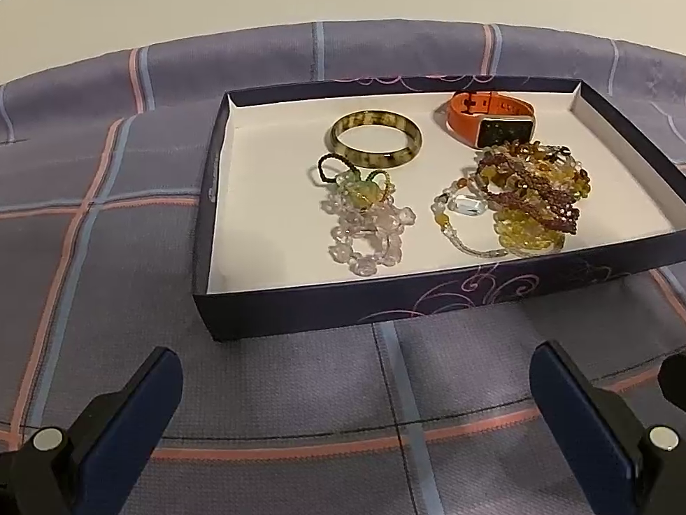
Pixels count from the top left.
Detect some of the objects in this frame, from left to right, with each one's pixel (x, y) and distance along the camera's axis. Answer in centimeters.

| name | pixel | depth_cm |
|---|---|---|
| green patterned bangle | [366, 160] | 26.5 |
| orange smart band | [481, 119] | 27.2 |

